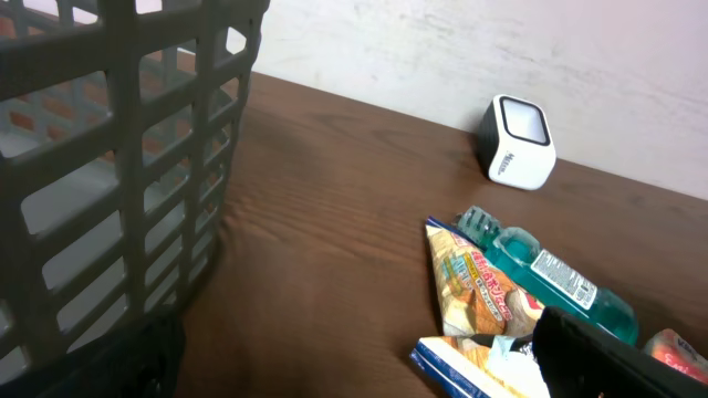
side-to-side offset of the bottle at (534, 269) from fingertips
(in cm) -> Right 16.0 cm.
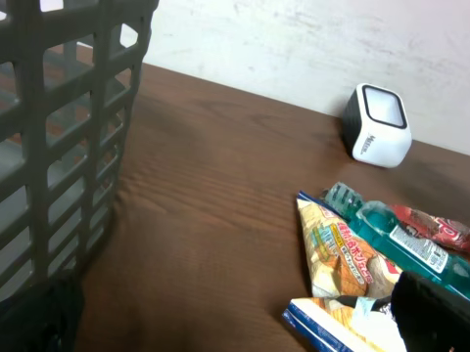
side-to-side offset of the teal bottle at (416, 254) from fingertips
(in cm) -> Right 17.9 cm.
